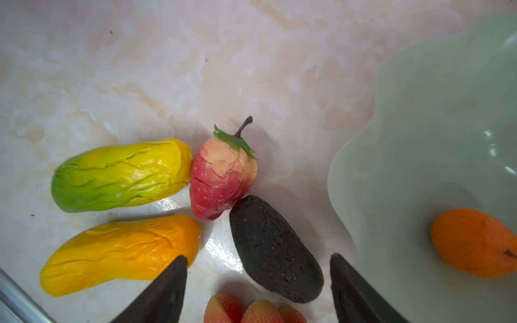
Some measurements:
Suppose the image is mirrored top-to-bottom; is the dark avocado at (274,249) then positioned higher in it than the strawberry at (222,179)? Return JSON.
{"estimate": "yes"}

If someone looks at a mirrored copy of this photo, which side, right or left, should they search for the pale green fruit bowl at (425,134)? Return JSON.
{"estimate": "left"}

